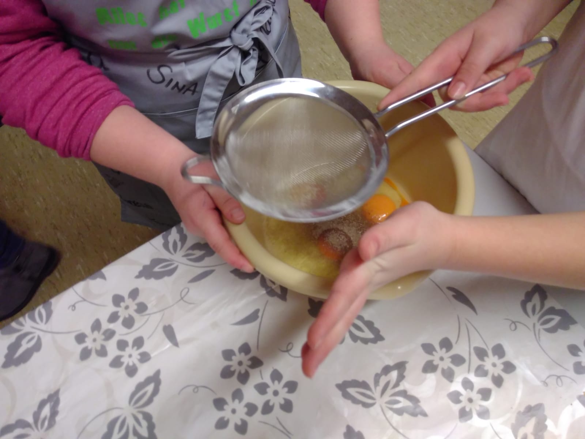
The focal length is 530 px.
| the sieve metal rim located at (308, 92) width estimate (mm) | 177 |
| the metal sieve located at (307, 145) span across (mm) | 150 |
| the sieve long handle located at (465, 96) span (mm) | 191 |
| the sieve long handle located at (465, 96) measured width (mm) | 24 |
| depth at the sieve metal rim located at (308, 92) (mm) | 545 |
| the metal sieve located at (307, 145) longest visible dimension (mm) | 407 |
